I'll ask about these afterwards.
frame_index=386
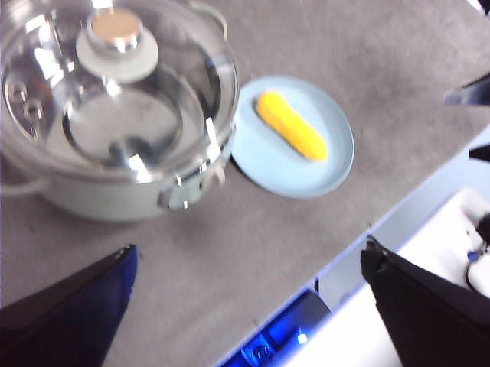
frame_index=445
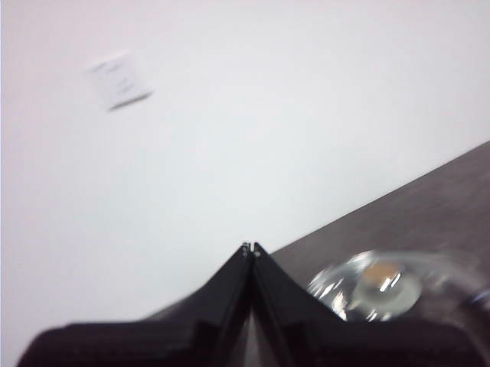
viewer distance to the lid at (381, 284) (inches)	15.4
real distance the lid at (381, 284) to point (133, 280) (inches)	24.7
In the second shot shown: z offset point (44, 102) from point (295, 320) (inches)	25.5
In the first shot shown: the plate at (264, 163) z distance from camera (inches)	19.6
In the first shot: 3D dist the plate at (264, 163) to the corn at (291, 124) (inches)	2.7
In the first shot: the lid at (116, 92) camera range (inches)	17.6
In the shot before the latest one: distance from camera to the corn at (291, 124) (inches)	19.9
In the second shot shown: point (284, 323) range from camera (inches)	3.0
